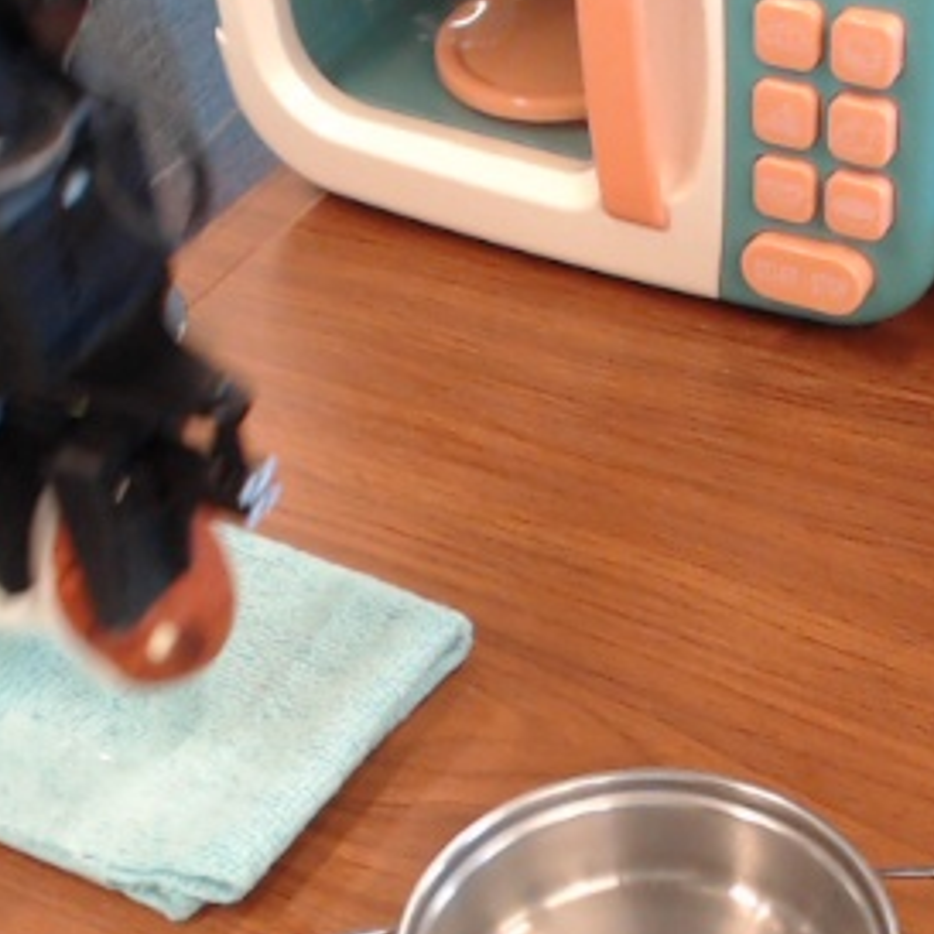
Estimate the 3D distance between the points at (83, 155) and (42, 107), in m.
0.01
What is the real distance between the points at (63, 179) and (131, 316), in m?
0.03
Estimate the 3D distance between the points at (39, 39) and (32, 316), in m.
0.05
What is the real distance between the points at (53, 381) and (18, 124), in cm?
4.9
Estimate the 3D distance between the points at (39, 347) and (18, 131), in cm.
4.2
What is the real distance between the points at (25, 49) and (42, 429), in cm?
8.0
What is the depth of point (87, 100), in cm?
39.3
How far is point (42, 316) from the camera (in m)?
0.40
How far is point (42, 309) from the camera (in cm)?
39.8
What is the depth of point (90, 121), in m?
0.40
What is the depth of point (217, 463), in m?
0.41
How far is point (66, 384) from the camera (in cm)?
40.2
